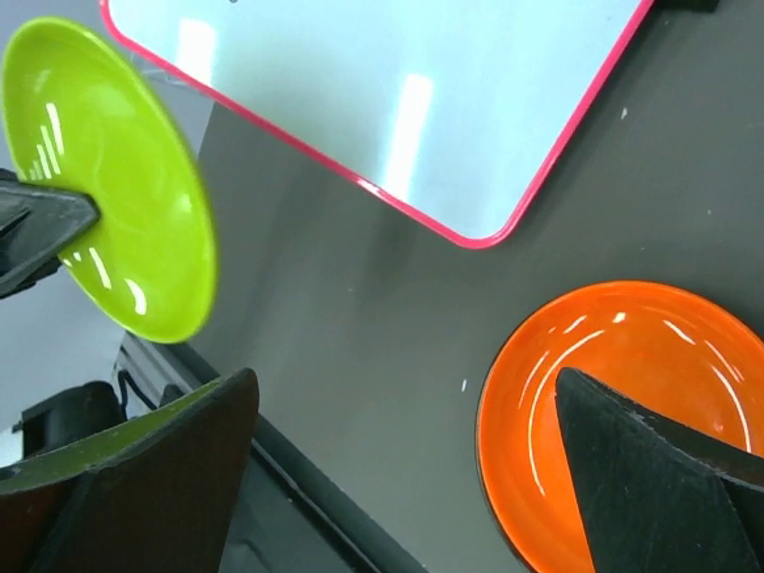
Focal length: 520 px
- Which way, and how far, should the hand shift sideways to be centered on the orange plate located at <657, 342>?
(a) 11.6 cm to the right
(b) 11.6 cm to the left
- (a)
- What's the left-right separation from the fingertips to the lime green plate located at <88, 130>?
(a) 15.8 cm to the right
(b) 15.8 cm to the left
- (b)
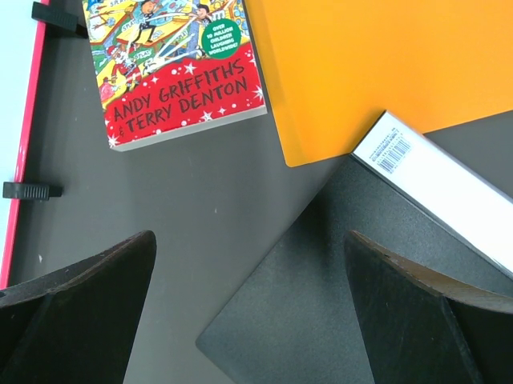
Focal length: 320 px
- Which way, and how far, should the hand shift sideways to be centered on the pink-framed whiteboard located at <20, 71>?
(a) 18.4 cm to the left
(b) 18.4 cm to the right
- (a)
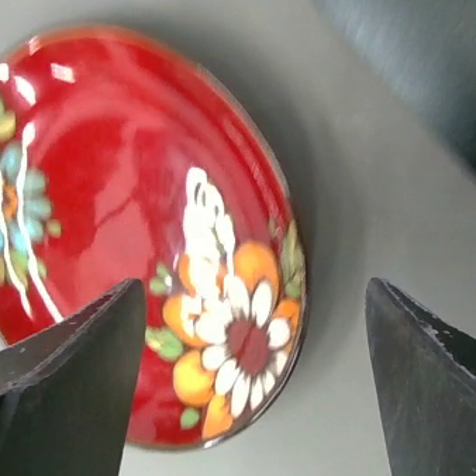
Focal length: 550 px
- Which way, and how far, should the hand shift sideways to be centered on the dark red flowered plate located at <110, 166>?
(a) 5.5 cm to the right
(b) 5.5 cm to the left
- (b)
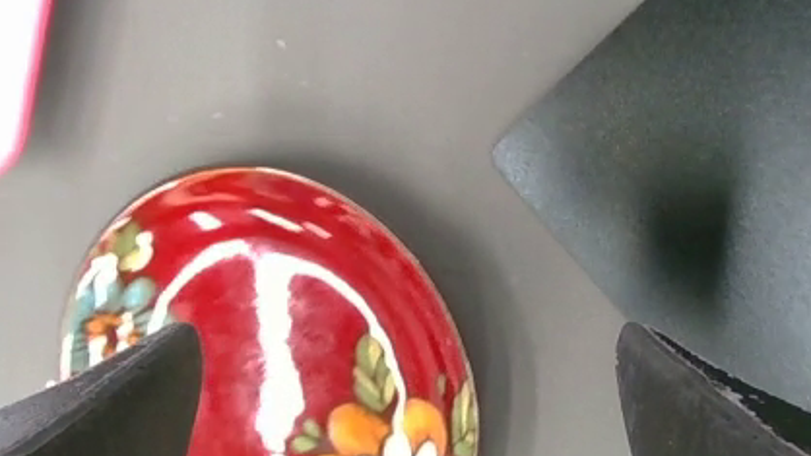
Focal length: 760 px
- Which way, and how far, should the hand shift sideways to be centered on the dark red flowered plate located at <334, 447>?
(a) 2.7 cm to the right
(b) 2.7 cm to the left
- (b)
